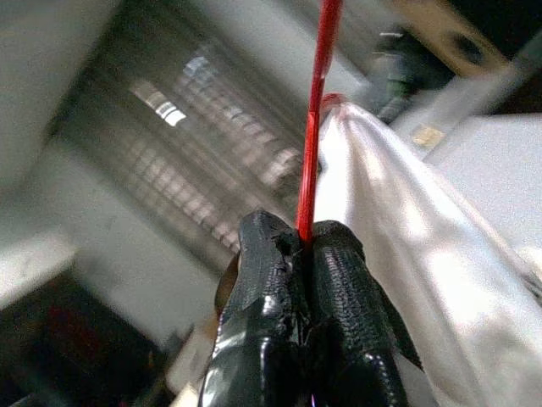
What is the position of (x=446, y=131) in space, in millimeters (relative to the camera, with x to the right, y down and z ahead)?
(390, -152, 756)

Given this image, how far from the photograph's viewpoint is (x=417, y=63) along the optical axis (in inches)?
38.28

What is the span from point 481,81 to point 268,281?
3.024 ft

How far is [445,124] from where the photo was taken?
2.591 feet

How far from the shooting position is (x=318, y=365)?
6.2 cm

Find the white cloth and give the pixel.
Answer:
[407, 263]

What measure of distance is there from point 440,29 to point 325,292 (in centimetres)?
92.4

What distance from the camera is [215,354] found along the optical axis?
6.2 cm

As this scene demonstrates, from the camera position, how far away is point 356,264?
0.235 feet

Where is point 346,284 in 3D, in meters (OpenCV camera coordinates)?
(0.015, 0.016, 0.066)

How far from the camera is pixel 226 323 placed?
0.063 m

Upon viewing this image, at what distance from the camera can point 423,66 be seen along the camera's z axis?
95.2cm

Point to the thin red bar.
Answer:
(318, 109)

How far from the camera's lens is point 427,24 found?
2.692 feet
